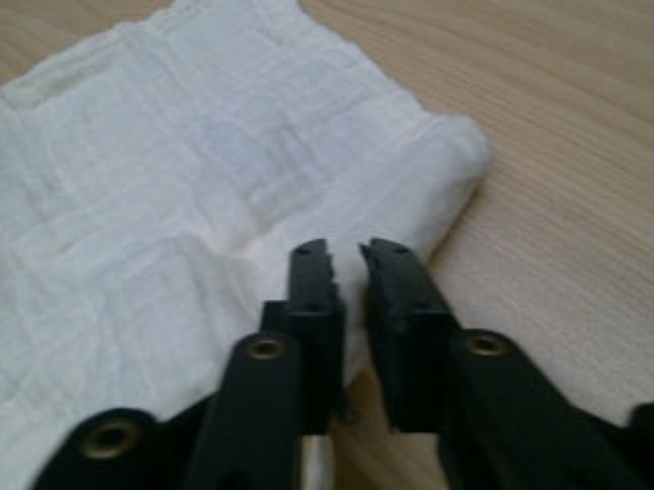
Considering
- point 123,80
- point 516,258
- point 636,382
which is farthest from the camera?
point 123,80

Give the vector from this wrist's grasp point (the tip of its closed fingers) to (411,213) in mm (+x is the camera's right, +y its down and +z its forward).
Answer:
(17, -15, 3)

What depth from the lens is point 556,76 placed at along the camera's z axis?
0.17 m

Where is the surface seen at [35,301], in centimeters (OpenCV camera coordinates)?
(-10.4, 2.0, 15.3)

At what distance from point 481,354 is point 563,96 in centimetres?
13.2

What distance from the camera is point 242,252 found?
5.25 inches

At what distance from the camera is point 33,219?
17.3cm

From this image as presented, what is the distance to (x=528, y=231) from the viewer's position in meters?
0.14

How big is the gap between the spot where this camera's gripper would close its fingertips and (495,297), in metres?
0.05

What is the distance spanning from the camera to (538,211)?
0.465 feet

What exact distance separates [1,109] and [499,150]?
9.03 inches

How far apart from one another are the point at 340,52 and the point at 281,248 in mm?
106

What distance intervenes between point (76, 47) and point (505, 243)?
22.9 cm

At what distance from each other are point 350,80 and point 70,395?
14.7cm

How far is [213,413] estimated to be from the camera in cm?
5.4

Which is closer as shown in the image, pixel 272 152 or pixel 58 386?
pixel 58 386

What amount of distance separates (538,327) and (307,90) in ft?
0.40

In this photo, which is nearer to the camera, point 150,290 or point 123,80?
point 150,290

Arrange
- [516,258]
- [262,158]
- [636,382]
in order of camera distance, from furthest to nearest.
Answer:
[262,158] → [516,258] → [636,382]

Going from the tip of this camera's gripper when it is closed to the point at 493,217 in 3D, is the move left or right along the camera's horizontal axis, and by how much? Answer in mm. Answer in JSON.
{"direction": "right", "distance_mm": 48}

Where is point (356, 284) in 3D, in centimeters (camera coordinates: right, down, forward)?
(0.7, 0.9, 10.0)

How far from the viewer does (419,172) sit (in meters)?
0.12

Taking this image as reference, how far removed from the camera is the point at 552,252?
135 millimetres

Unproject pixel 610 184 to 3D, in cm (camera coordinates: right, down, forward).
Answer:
(8.9, -1.9, 14.2)

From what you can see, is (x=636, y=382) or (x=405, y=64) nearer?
(x=636, y=382)

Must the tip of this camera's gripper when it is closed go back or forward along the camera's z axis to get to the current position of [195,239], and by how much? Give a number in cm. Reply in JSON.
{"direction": "forward", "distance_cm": 2.7}

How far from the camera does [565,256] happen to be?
0.13 metres
